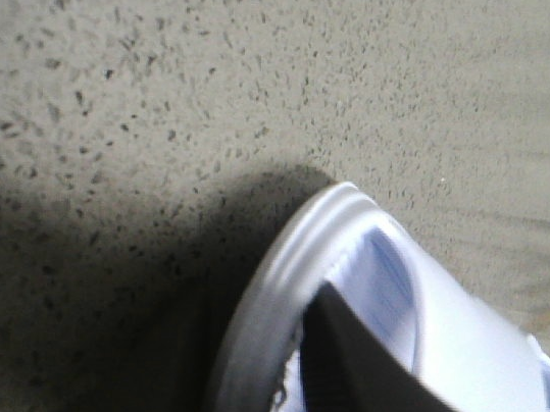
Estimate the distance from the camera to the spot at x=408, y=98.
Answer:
about 20.8 centimetres
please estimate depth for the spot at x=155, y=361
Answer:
about 7.9 centimetres
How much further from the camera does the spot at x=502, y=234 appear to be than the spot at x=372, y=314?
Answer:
about 18.8 centimetres
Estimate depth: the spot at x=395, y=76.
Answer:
about 19.7 centimetres
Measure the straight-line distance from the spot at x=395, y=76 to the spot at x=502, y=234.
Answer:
about 18.8 centimetres
